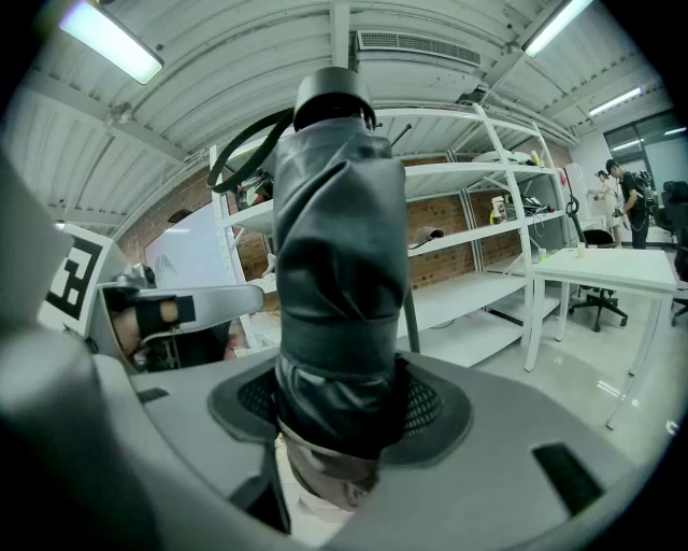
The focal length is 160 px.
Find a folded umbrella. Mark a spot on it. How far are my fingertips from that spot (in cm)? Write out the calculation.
Where the fingertips would meet: pixel (333, 348), depth ≈ 10.7 cm
Folded umbrella: pixel (339, 270), depth ≈ 6.6 cm
Forward = object depth - fingertip depth = 6.6 - 10.7 = -4.1 cm
Right of the fingertips ≈ 0.5 cm
Down from the fingertips ≈ -5.4 cm
Straight-line distance = √(forward² + right² + down²) = √((-4.1)² + 0.5² + (-5.4)²) = 6.8 cm
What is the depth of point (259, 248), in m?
1.466
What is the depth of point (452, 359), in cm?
95.2
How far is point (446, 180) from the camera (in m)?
1.009
